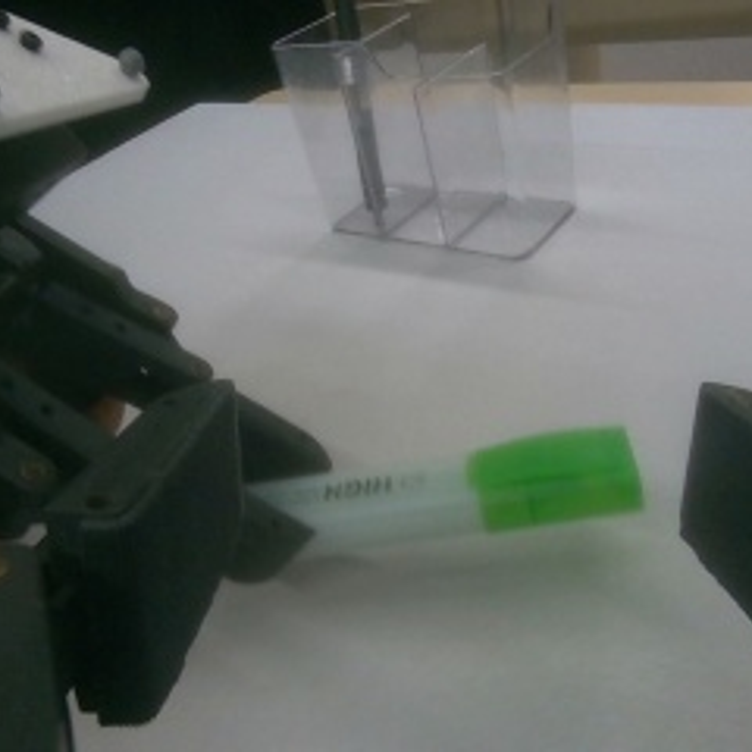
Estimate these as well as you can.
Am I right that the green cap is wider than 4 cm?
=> no
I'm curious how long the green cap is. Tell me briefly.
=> In the real world, the longest dimension of the green cap is about 4.0 cm.
